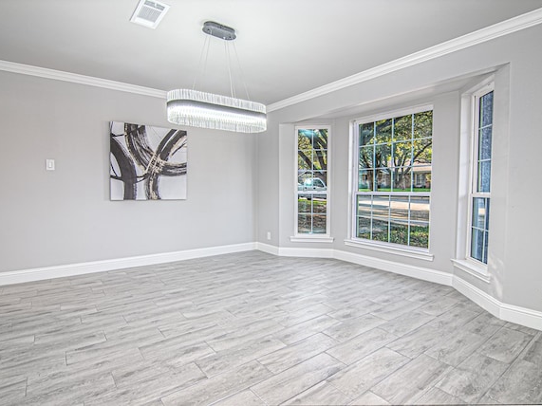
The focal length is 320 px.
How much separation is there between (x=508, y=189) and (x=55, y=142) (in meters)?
5.11

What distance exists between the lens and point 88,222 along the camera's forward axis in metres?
4.34

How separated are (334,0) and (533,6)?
1.60 metres

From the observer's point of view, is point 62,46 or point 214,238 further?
point 214,238

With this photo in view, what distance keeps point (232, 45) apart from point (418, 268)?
3551mm

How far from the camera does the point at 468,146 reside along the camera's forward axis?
3.70m

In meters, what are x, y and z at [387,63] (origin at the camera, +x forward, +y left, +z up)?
(3.73, -1.37, 1.64)

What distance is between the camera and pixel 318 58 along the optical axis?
3619 millimetres

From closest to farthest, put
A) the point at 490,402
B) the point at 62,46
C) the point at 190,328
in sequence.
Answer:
1. the point at 490,402
2. the point at 190,328
3. the point at 62,46

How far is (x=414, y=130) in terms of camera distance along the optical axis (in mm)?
4334

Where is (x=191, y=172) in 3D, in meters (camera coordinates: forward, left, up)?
(5.23, 1.32, 0.51)

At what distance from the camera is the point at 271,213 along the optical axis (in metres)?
5.76

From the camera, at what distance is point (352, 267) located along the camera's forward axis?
4768mm

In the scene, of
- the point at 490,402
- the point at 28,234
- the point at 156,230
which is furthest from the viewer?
the point at 156,230

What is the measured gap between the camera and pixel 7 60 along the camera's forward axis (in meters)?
3.66

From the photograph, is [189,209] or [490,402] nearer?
[490,402]

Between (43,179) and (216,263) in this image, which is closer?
(43,179)

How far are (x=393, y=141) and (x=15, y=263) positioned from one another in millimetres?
5215

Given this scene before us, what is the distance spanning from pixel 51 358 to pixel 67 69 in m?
3.41

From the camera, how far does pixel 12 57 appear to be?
3571 millimetres

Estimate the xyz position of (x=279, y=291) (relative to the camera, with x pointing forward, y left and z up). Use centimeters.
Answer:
(366, -10, -102)

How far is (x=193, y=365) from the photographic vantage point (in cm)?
215

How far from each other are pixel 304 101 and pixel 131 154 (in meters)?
2.75
